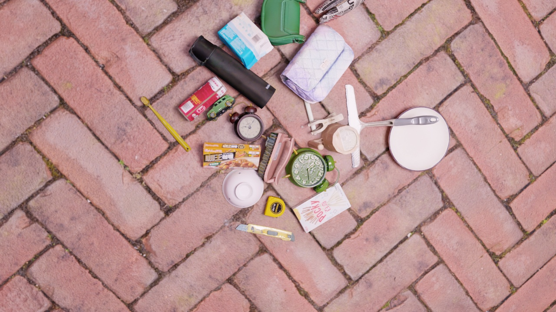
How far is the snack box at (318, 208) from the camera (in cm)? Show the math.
Opposite edges: (299, 221), (345, 194)
Physical size across the line of sight ~ 15.7 cm
Size in the image = sqrt((345 - 299)**2 + (221 - 194)**2) = 53 px
Focal length ~ 400 px
Depth = focal length * physical size / size in the image = 400 * 15.7 / 53 = 118.5 cm
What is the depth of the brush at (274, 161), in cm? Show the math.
Opposite edges: (282, 133), (268, 183)
Physical size across the line of sight ~ 14.4 cm
Size in the image = sqrt((282 - 268)**2 + (183 - 133)**2) = 52 px
Depth = focal length * physical size / size in the image = 400 * 14.4 / 52 = 110.8 cm
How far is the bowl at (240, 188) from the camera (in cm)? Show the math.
Opposite edges: (222, 188), (263, 188)
Physical size across the line of sight ~ 11.5 cm
Size in the image = 263 - 222 = 41 px
Depth = focal length * physical size / size in the image = 400 * 11.5 / 41 = 112.2 cm
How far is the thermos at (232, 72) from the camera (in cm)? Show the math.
Opposite edges: (192, 43), (269, 99)
Physical size across the line of sight ~ 25.2 cm
Size in the image = sqrt((269 - 192)**2 + (99 - 43)**2) = 95 px
Depth = focal length * physical size / size in the image = 400 * 25.2 / 95 = 106.1 cm
